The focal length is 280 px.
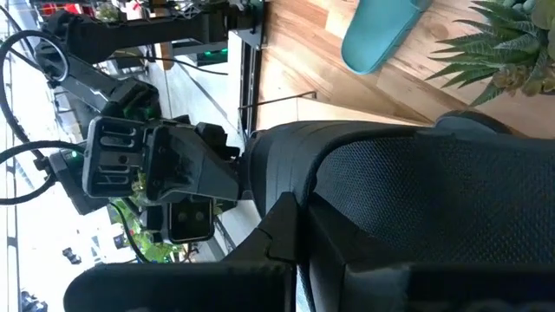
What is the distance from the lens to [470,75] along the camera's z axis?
0.903 ft

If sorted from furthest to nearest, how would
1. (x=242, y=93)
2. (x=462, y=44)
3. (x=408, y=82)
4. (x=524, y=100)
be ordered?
(x=242, y=93) → (x=408, y=82) → (x=524, y=100) → (x=462, y=44)

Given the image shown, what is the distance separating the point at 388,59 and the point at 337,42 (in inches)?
4.42

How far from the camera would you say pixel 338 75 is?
53.3 cm

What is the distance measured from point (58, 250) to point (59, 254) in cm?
5.1

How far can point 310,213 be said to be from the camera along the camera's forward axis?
0.088 metres

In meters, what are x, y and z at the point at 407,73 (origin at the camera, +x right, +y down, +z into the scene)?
(0.191, -0.127, 0.418)

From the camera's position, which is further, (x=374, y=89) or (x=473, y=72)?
(x=374, y=89)

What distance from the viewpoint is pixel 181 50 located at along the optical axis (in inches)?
64.54

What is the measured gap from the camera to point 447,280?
3.6 cm

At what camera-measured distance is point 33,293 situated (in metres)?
3.689

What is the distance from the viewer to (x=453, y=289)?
36 millimetres

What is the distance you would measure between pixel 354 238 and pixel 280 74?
658 millimetres

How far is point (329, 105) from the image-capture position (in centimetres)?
51.4

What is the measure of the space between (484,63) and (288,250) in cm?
28.3

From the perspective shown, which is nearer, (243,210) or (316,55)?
(316,55)

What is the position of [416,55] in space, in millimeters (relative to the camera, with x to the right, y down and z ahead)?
(196, -147, 397)

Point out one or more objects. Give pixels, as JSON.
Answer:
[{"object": "black slide", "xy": [390, 199]}]
